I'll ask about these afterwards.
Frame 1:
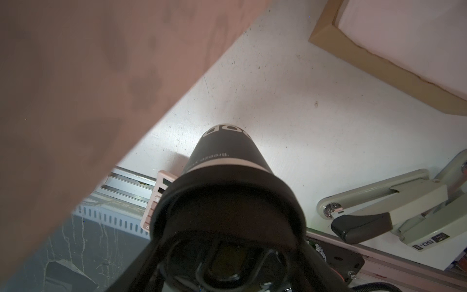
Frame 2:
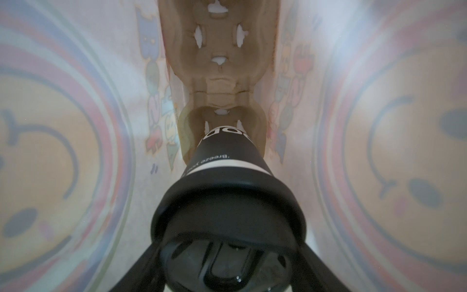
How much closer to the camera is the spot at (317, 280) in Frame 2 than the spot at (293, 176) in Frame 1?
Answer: 0.201 metres
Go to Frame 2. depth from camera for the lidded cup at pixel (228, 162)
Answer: 0.083 metres
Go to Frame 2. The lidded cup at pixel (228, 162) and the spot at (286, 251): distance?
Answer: 0.043 metres
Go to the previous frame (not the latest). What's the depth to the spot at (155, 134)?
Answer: 0.268 metres
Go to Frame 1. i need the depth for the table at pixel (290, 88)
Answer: 0.226 metres
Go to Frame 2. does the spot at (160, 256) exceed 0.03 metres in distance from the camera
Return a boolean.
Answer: true
